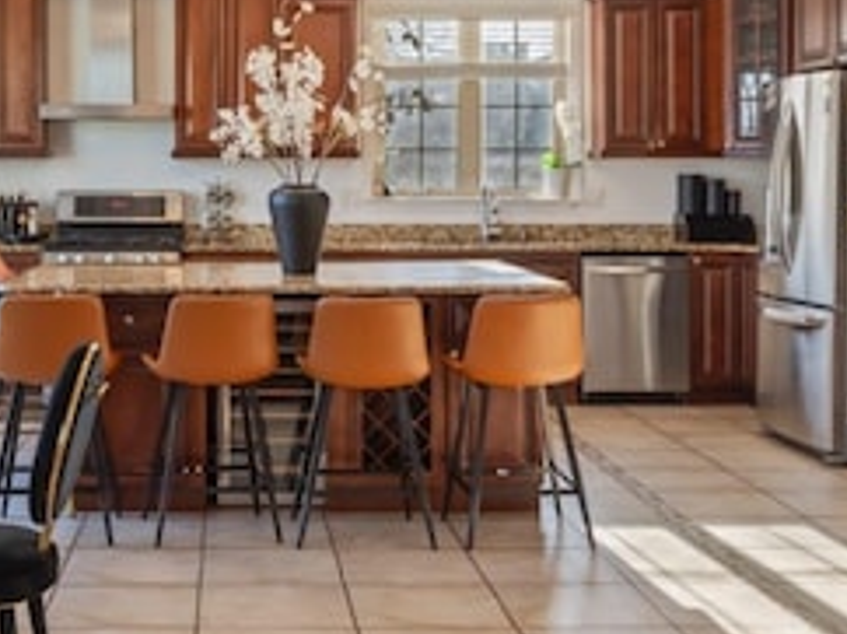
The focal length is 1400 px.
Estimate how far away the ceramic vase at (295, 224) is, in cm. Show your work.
Opposite edges: (299, 182), (299, 277)
Real span ≈ 37.6 cm
Span in the image = 277 - 182 = 95 px
Distance = focal length × real span / span in the image = 1400 × 37.6 / 95 = 554.1 cm
